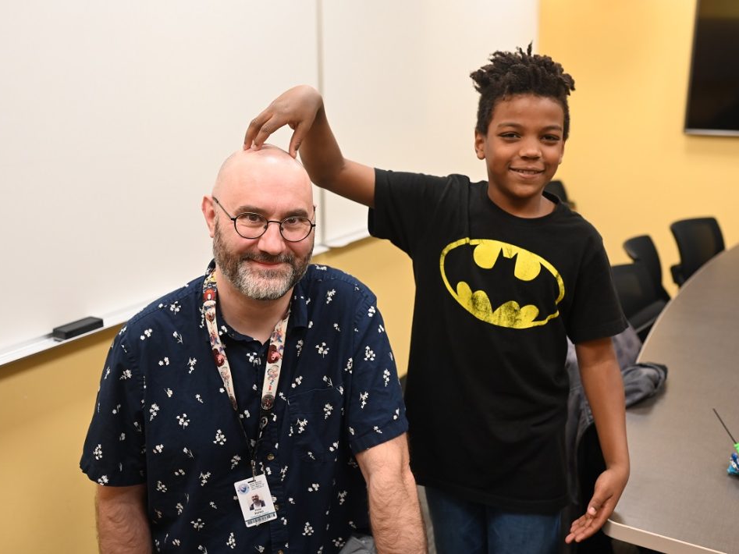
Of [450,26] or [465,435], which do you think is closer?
[465,435]

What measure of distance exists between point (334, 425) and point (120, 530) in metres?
0.46

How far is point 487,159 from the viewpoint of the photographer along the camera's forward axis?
1587 millimetres

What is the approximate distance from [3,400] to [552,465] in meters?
1.52

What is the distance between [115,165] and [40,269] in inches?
15.6

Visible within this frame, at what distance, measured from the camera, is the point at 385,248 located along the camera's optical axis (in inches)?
154

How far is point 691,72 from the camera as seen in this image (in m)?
5.26

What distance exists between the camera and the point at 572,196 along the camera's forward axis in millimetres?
5911

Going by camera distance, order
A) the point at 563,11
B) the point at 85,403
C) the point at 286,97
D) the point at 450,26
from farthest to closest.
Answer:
the point at 563,11 > the point at 450,26 > the point at 85,403 > the point at 286,97

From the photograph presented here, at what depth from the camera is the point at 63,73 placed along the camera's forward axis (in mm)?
2033

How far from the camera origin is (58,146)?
2.05 metres

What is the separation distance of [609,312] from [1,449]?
1701 mm

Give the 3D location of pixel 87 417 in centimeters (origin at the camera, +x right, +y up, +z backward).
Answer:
(-90, -45, -229)

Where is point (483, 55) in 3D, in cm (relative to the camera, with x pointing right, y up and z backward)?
(74, 143, -461)

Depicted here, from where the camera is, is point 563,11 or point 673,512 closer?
point 673,512

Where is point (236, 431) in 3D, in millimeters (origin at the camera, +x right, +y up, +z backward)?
(-257, -298, -1369)

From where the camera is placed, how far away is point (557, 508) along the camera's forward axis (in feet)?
5.31

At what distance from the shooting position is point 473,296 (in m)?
1.57

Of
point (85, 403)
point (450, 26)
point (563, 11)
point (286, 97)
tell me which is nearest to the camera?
point (286, 97)

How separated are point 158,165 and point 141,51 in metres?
0.36

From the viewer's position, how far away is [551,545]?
166cm

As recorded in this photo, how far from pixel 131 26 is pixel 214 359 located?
1337 millimetres

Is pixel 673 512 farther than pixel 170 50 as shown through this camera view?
No
